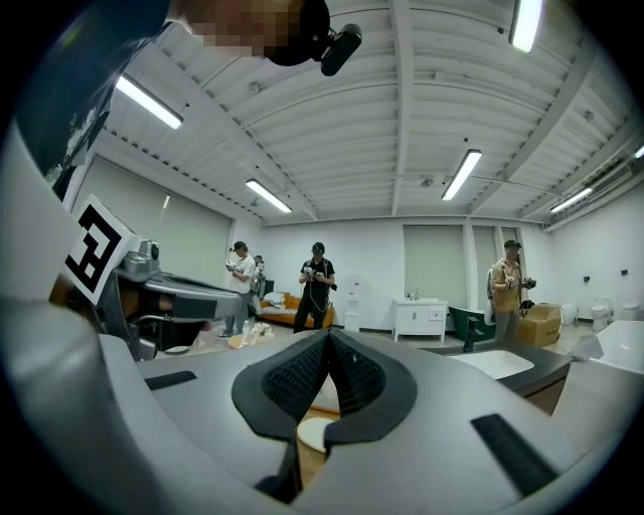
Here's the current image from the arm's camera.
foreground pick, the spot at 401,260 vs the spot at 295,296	the spot at 401,260
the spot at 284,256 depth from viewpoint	4.06 meters
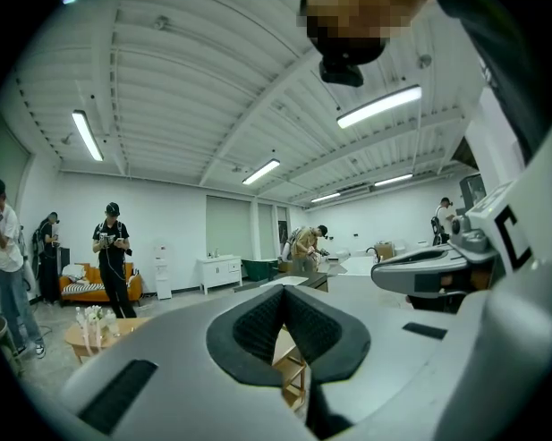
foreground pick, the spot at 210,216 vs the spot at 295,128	the spot at 295,128
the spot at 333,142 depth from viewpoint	2.24 meters
